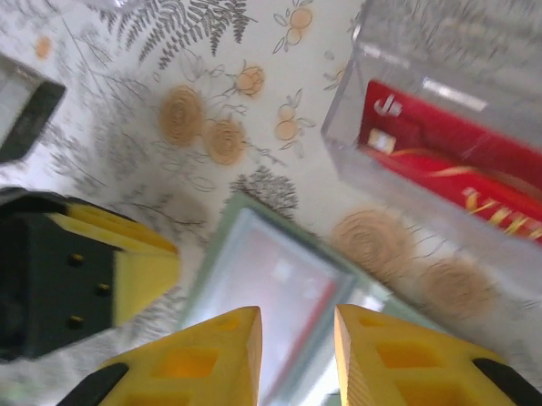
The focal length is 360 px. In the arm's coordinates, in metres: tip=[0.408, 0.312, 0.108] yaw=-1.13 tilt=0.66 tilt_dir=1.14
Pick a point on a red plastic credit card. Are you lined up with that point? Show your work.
Red plastic credit card: at (455, 174)
Where the gripper would land if it went straight down: (379, 266)
Error right in the picture ≈ 0.037 m
Error up in the picture ≈ 0.041 m
Picture right, in the arm's axes = (cos(yaw), sin(yaw)) = (cos(-1.13), sin(-1.13)) = (0.427, -0.904)
Picture up, in the arm's axes = (-sin(yaw), cos(yaw)) = (0.904, 0.427)
Move = error right × picture right + error up × picture up = 0.037 × (0.427, -0.904) + 0.041 × (0.904, 0.427) = (0.053, -0.016) m
New position = tip + move = (0.408, 0.312) + (0.053, -0.016) = (0.461, 0.296) m
Length of the move = √(0.053² + (-0.016)²) = 0.055 m
Lined up (within 0.02 m)? 0.055 ≥ 0.02, so no
